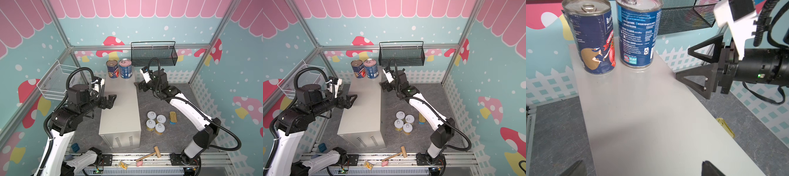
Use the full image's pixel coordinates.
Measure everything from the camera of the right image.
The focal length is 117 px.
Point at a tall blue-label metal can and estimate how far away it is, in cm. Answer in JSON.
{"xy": [638, 34], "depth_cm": 21.4}
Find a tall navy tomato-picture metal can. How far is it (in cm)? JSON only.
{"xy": [595, 40], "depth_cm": 19.8}
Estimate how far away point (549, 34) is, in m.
0.443
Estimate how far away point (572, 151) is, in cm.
48.3
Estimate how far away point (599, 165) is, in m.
0.155
